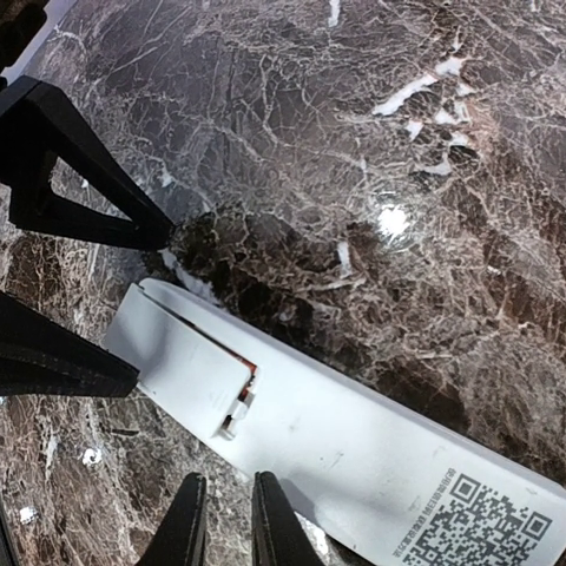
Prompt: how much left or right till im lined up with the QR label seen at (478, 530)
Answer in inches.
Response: Around 2.1 in to the right.

